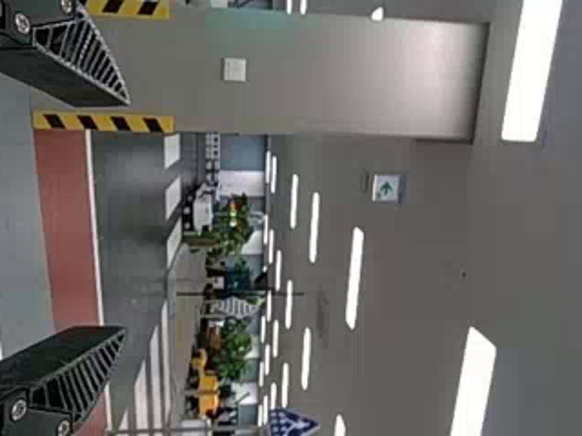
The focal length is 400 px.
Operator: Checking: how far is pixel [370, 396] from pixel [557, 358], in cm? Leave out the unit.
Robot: 295
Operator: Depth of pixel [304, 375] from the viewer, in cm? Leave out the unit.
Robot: 790
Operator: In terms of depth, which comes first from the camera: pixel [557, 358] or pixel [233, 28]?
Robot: pixel [557, 358]
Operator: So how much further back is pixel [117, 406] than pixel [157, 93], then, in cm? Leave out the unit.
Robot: 173
